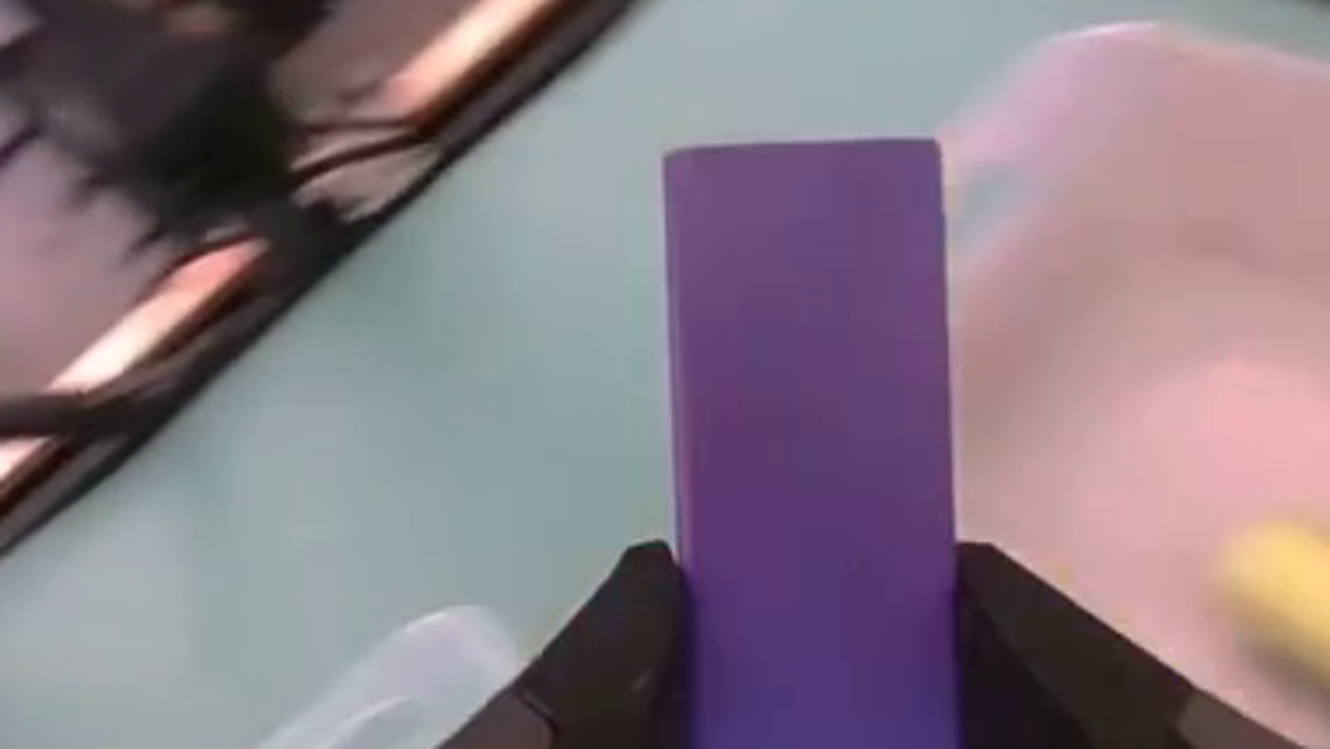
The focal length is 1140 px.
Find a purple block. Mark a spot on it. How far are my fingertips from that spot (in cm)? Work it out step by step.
Where the fingertips would meet: at (799, 594), depth ≈ 10.9 cm
Purple block: at (803, 222), depth ≈ 9.9 cm
Ahead = object depth − fingertip depth = 9.9 − 10.9 = -1.0 cm
Right of the fingertips ≈ -0.1 cm
Down from the fingertips ≈ -3.4 cm
Total distance = √(ahead² + right² + down²) = √((-1.0)² + (-0.1)² + (-3.4)²) = 3.5 cm
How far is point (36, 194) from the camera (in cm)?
251.9
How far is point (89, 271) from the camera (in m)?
2.628
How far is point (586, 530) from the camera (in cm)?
40.5
